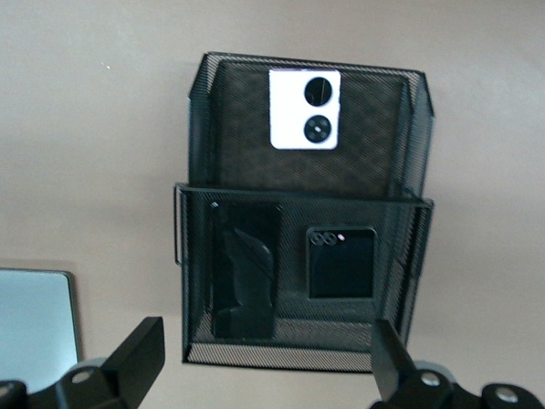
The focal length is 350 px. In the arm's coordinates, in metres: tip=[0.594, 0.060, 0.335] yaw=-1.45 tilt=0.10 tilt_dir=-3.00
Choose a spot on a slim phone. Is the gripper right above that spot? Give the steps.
Slim phone: at (246, 269)
Going straight down, the gripper lands at: (281, 214)
Offset right in the image ≈ -0.040 m
Offset up in the image ≈ -0.062 m
Image right, in the arm's axes = (cos(yaw), sin(yaw)) = (cos(-1.45), sin(-1.45)) = (0.121, -0.993)
Image up, in the arm's axes = (-sin(yaw), cos(yaw)) = (0.993, 0.121)
Move = offset right × image right + offset up × image up = -0.040 × (0.121, -0.993) + (-0.062) × (0.993, 0.121) = (-0.066, 0.032) m
New position = tip + move = (0.594, 0.060) + (-0.066, 0.032) = (0.528, 0.092) m
Distance to move = √((-0.066)² + 0.032²) = 0.073 m
Lined up (within 0.02 m)? 0.073 ≥ 0.02, so no
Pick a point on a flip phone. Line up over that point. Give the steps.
Flip phone: at (340, 263)
Going straight down, the gripper lands at: (281, 214)
Offset right in the image ≈ 0.060 m
Offset up in the image ≈ -0.052 m
Image right, in the arm's axes = (cos(yaw), sin(yaw)) = (cos(-1.45), sin(-1.45)) = (0.121, -0.993)
Image up, in the arm's axes = (-sin(yaw), cos(yaw)) = (0.993, 0.121)
Move = offset right × image right + offset up × image up = 0.060 × (0.121, -0.993) + (-0.052) × (0.993, 0.121) = (-0.044, -0.066) m
New position = tip + move = (0.594, 0.060) + (-0.044, -0.066) = (0.550, -0.006) m
Distance to move = √((-0.044)² + (-0.066)²) = 0.079 m
Lined up before the move (within 0.02 m)? 0.079 ≥ 0.02, so no
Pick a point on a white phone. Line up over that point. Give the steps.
White phone: at (305, 110)
Going straight down, the gripper lands at: (281, 214)
Offset right in the image ≈ 0.027 m
Offset up in the image ≈ 0.106 m
Image right, in the arm's axes = (cos(yaw), sin(yaw)) = (cos(-1.45), sin(-1.45)) = (0.121, -0.993)
Image up, in the arm's axes = (-sin(yaw), cos(yaw)) = (0.993, 0.121)
Move = offset right × image right + offset up × image up = 0.027 × (0.121, -0.993) + 0.106 × (0.993, 0.121) = (0.109, -0.014) m
New position = tip + move = (0.594, 0.060) + (0.109, -0.014) = (0.703, 0.046) m
Distance to move = √(0.109² + (-0.014)²) = 0.110 m
Lined up before the move (within 0.02 m)? 0.110 ≥ 0.02, so no
